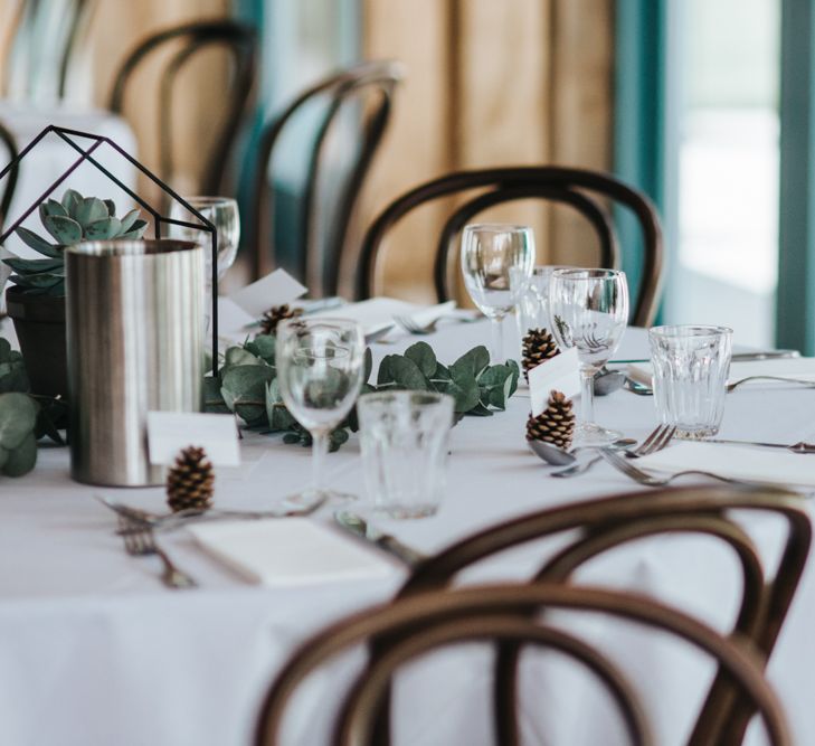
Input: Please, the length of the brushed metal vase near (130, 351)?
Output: Along its longest axis, the brushed metal vase near (130, 351) measures 0.20 metres.
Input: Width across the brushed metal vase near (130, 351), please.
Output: The brushed metal vase near (130, 351) has a width of 0.11 metres.
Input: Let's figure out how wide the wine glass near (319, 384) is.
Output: Measured across, the wine glass near (319, 384) comes to 0.07 metres.
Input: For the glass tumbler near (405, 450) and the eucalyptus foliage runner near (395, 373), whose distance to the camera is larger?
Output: Comparing the eucalyptus foliage runner near (395, 373) and the glass tumbler near (405, 450), the more distant object is the eucalyptus foliage runner.
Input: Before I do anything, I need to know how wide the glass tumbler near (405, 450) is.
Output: A grasp on the glass tumbler near (405, 450) requires a jaw opening of about 0.06 metres.
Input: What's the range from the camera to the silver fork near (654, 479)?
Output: The silver fork near (654, 479) has a depth from the camera of 1.78 metres.
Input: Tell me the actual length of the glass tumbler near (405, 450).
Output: Tip to tip, the glass tumbler near (405, 450) measures about 0.09 metres.
